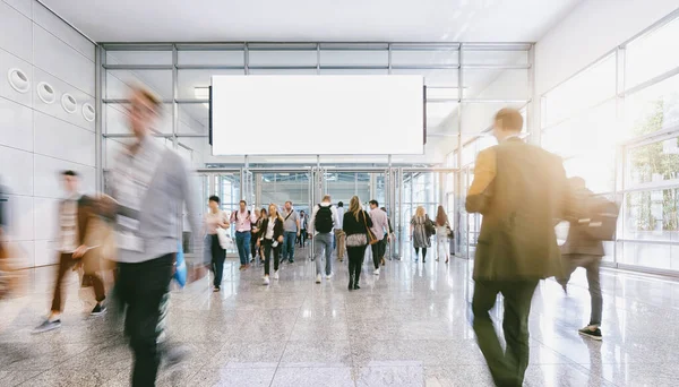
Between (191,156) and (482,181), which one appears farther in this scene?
(191,156)

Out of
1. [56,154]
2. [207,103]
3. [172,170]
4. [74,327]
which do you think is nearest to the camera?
[172,170]

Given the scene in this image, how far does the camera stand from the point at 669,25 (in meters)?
7.41

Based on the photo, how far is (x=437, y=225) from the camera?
1023 cm

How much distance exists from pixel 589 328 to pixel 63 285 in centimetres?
596

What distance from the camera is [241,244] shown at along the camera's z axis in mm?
9281

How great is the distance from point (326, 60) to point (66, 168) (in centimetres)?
876

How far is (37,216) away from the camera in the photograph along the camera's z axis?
924cm

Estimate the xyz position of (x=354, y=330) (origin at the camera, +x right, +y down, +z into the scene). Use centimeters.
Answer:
(17, 155, 398)

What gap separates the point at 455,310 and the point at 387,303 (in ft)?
3.17

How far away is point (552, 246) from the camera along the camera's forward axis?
2021 mm

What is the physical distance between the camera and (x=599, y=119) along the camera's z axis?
30.9 feet

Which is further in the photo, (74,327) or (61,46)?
(61,46)

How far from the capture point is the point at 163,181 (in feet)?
6.49

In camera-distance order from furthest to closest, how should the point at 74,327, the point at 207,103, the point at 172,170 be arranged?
the point at 207,103
the point at 74,327
the point at 172,170

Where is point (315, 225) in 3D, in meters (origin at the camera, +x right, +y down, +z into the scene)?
(-0.48, 0.63, 6.91)

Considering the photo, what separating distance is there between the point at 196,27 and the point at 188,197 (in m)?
10.9

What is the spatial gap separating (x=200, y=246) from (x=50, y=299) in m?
5.52

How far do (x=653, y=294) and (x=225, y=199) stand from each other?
12.9 m

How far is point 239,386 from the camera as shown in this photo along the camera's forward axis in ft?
8.82

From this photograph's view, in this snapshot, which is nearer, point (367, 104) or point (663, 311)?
point (663, 311)

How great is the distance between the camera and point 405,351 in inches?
132

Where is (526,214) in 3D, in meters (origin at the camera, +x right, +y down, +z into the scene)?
(1.05, 0.12, 1.98)
